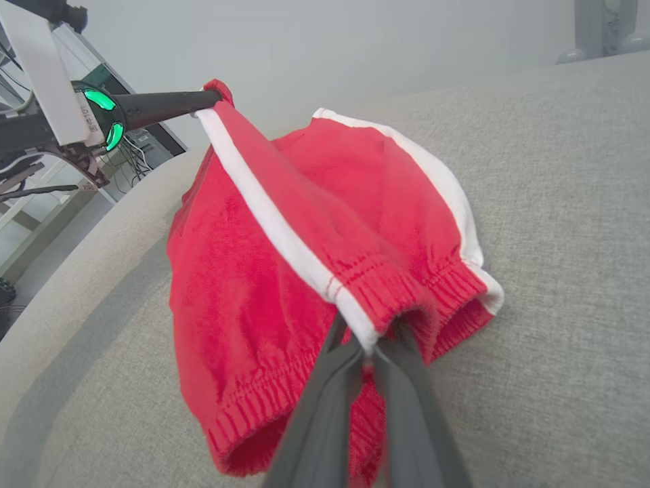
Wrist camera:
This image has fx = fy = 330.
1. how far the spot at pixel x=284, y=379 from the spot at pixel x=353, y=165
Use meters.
approximately 0.141 m
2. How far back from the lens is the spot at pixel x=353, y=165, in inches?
approximately 8.5 in
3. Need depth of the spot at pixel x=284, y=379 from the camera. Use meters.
approximately 0.125 m
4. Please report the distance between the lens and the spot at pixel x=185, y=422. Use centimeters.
approximately 18.3 cm
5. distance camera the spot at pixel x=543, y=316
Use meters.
approximately 0.109 m
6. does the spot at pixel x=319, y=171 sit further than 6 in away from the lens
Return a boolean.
true
